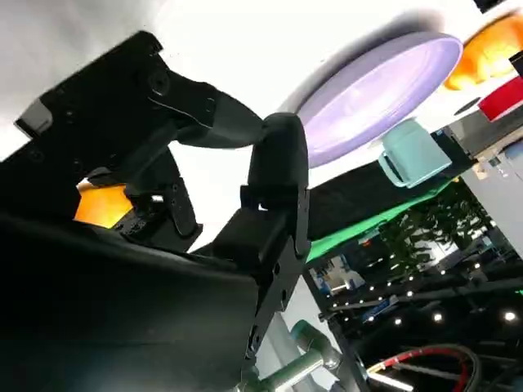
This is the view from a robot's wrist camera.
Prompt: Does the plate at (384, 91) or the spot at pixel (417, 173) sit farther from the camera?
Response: For the plate at (384, 91) versus the spot at pixel (417, 173), the deeper object is the spot at pixel (417, 173).

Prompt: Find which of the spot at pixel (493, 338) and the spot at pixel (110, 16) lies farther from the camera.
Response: Between the spot at pixel (493, 338) and the spot at pixel (110, 16), the one lying at greater depth is the spot at pixel (493, 338).

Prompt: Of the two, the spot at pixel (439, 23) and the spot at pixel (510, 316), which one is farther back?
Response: Depth comparison of the spot at pixel (439, 23) and the spot at pixel (510, 316): the farther is the spot at pixel (510, 316).

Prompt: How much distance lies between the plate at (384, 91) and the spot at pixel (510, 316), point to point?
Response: The distance of the plate at (384, 91) from the spot at pixel (510, 316) is about 4.85m.

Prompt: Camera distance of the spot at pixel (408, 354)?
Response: The distance between the camera and the spot at pixel (408, 354) comes out to 4.35m.

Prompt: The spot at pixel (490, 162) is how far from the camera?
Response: The spot at pixel (490, 162) lies at roughly 2.14m from the camera.

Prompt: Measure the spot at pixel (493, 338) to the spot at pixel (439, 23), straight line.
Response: A string stretched from the spot at pixel (493, 338) to the spot at pixel (439, 23) would measure 5.01m.

